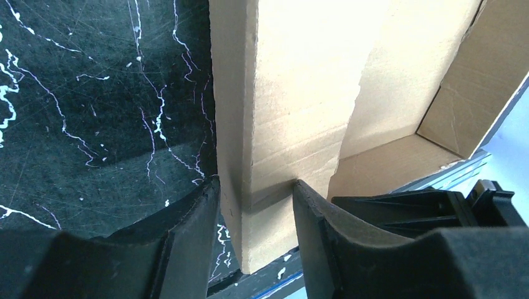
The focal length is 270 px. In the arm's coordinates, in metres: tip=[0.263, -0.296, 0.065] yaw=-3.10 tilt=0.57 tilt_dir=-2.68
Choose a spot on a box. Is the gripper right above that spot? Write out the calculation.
Box: pixel (432, 55)
Spot straight below the gripper: (255, 184)
Offset right in the picture ≈ 0.210 m
Offset up in the picture ≈ 0.027 m
Picture right, in the arm's axes = (cos(yaw), sin(yaw)) = (cos(-3.10), sin(-3.10)) = (-0.999, -0.042)
Picture up, in the arm's axes = (-sin(yaw), cos(yaw)) = (0.042, -0.999)
Move = offset right · picture right + offset up · picture up = 0.210 · (-0.999, -0.042) + 0.027 · (0.042, -0.999) = (-0.209, -0.036) m
Target = tip + move = (0.263, -0.296) + (-0.209, -0.036) = (0.054, -0.332) m
Distance to move = √((-0.209)² + (-0.036)²) = 0.212 m
Lined up (within 0.02 m)? 0.212 ≥ 0.02, so no
